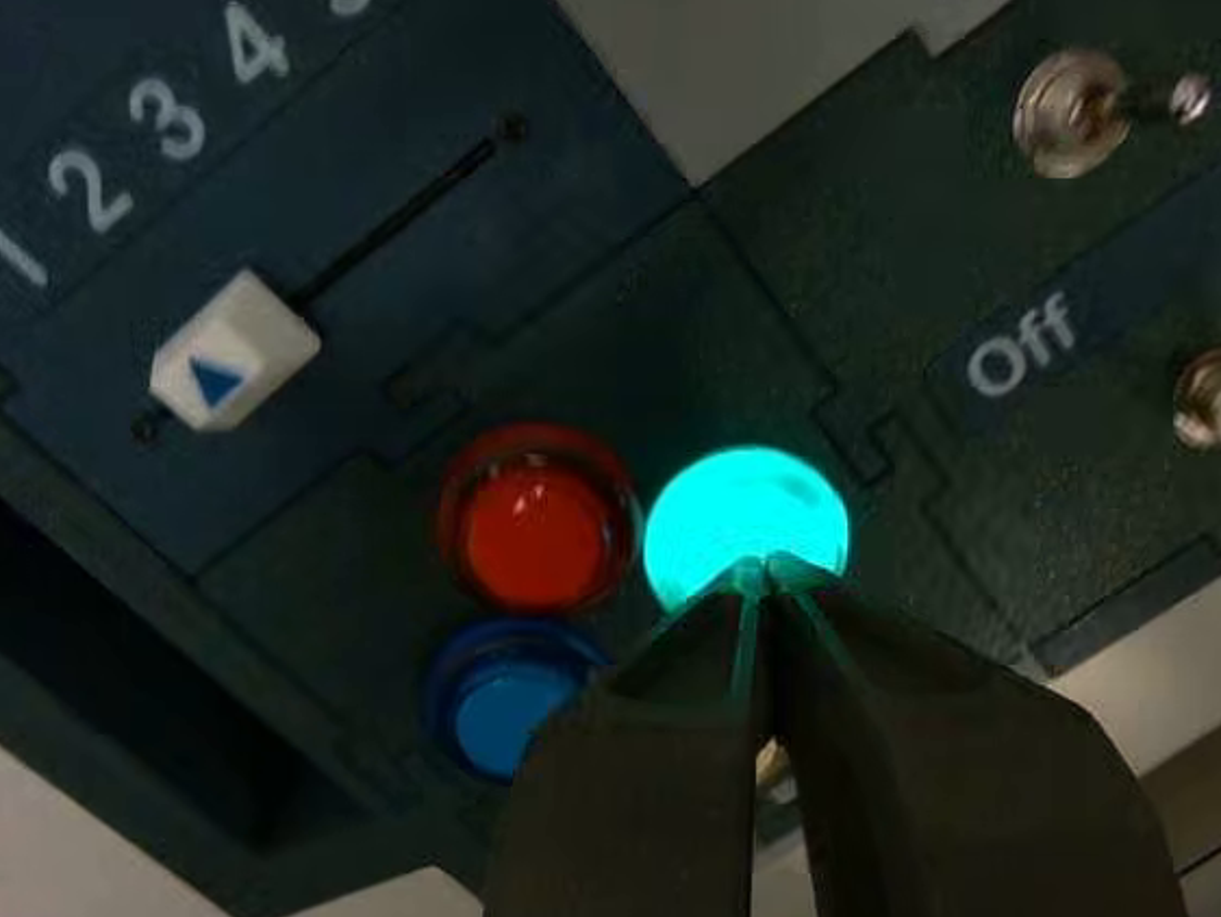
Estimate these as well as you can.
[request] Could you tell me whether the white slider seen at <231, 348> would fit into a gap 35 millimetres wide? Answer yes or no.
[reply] yes
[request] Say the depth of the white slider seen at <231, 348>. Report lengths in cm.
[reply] 12.3 centimetres
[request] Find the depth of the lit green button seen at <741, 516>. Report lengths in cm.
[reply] 14.7 centimetres
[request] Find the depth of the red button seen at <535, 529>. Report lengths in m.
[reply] 0.143 metres
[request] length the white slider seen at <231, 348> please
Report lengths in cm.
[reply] 2.0 centimetres
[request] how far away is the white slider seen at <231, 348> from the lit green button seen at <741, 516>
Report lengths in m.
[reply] 0.076 metres
